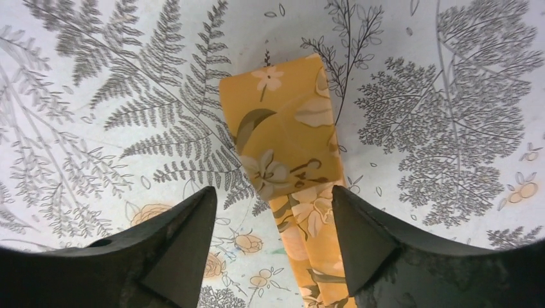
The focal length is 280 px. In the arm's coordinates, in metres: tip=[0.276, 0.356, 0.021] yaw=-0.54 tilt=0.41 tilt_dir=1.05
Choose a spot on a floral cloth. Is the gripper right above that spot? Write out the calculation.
Floral cloth: at (279, 115)
Where the gripper would land: (274, 175)
Offset right in the picture ≈ 0.004 m
Offset up in the picture ≈ 0.050 m
Picture right, in the arm's axes = (cos(yaw), sin(yaw)) = (cos(-0.54), sin(-0.54)) = (0.858, -0.514)
Picture up, in the arm's axes = (-sin(yaw), cos(yaw)) = (0.514, 0.858)
Move = offset right * picture right + offset up * picture up = 0.004 * (0.858, -0.514) + 0.050 * (0.514, 0.858) = (0.029, 0.041) m
Target = tip + move = (0.276, 0.356) + (0.029, 0.041) = (0.305, 0.397) m
Length of the move = sqrt(0.029^2 + 0.041^2) = 0.050 m
Lined up (within 0.02 m)? 0.050 >= 0.02, so no
